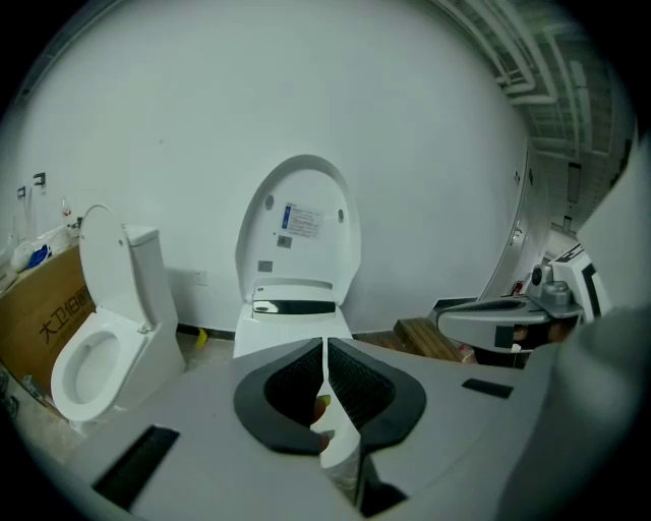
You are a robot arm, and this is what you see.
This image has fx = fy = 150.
Tell me the distance from the viewpoint to the point at (355,156). 0.560 m
Looking at this photo, what's the depth of the point at (377,207)? 0.669 m
distance camera the point at (184,253) 0.567 m
Would the point at (315,266) be more than 0.34 m from the camera in this shot? Yep
What is the Euclidean distance between the point at (184,253) and the point at (377,207)? 0.927 m
i need the depth for the point at (348,236) 0.591 m
Not the pixel distance, the real one: how far is the point at (322,148) from the point at (355,156)? 0.141 m
